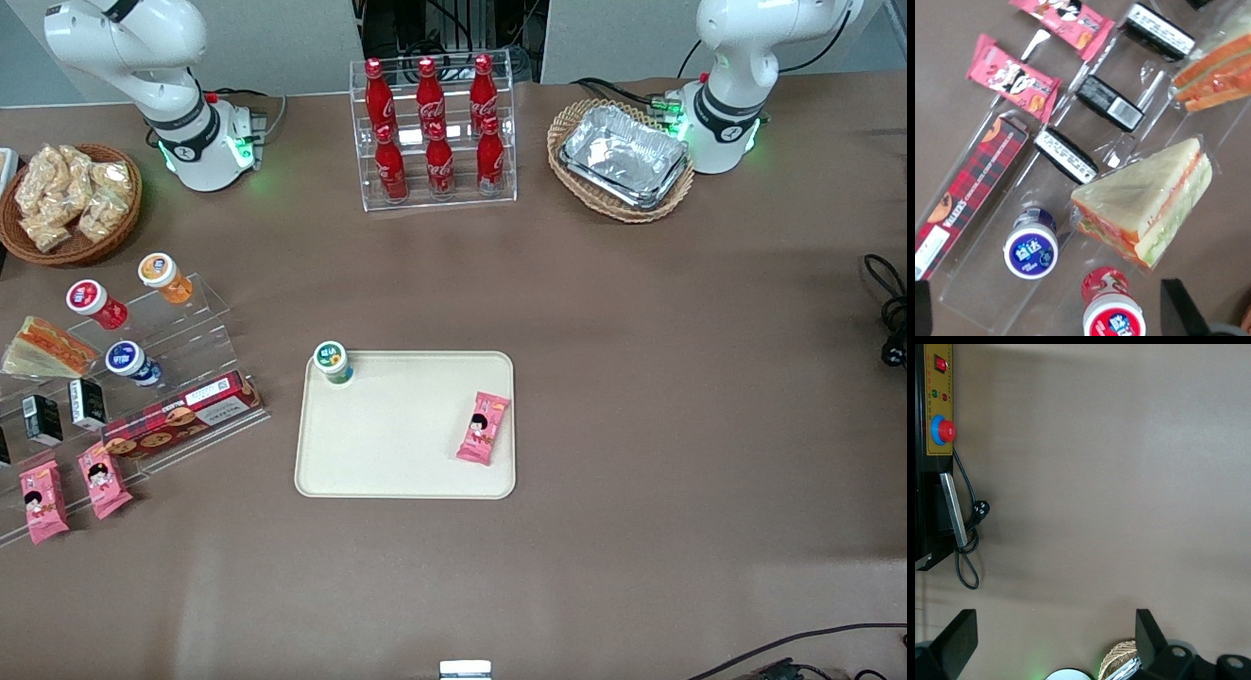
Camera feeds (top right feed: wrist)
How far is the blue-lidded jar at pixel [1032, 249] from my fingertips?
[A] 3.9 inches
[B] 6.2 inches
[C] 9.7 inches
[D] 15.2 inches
C

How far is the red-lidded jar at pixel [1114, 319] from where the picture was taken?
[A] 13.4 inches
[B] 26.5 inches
A

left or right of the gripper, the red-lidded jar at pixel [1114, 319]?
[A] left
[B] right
B

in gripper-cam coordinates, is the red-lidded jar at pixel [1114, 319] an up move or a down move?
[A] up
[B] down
B

